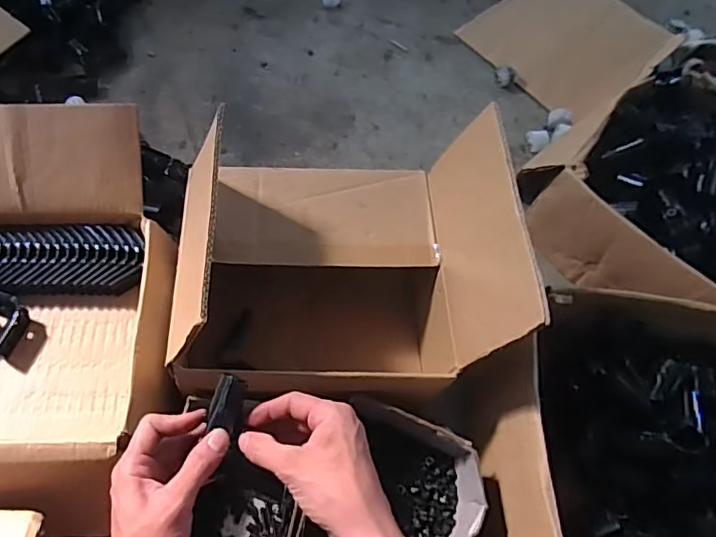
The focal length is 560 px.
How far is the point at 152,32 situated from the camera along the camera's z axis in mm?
993

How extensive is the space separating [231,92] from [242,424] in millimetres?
673

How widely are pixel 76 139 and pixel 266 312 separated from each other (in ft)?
1.075

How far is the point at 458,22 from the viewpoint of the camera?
110.6 centimetres

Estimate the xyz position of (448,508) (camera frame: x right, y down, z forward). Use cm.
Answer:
(9.3, 26.5, 66.1)

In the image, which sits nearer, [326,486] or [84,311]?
[326,486]

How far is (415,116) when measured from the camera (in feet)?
3.233

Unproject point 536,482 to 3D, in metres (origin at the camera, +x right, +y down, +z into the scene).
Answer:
(0.168, 0.209, 0.601)

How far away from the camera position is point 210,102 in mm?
929

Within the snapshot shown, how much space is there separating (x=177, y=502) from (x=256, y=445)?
7.0 cm

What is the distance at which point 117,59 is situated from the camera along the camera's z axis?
94.2 centimetres

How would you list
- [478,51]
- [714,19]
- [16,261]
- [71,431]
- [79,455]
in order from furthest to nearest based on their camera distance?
[714,19] > [478,51] > [16,261] > [71,431] > [79,455]

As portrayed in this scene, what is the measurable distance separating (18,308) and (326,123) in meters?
0.570

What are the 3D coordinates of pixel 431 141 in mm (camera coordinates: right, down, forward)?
(114, -215, 959)

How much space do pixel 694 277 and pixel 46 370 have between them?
0.776 meters

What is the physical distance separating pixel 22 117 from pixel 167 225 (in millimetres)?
239

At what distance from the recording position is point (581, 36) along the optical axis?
3.478 feet

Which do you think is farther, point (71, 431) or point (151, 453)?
point (71, 431)

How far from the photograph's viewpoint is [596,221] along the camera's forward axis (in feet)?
2.587

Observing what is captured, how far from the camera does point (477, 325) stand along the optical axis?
1.988 ft

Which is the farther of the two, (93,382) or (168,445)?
(93,382)

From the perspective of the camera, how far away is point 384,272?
798 mm

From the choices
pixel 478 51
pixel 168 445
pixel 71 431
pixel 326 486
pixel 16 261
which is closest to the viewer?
pixel 326 486
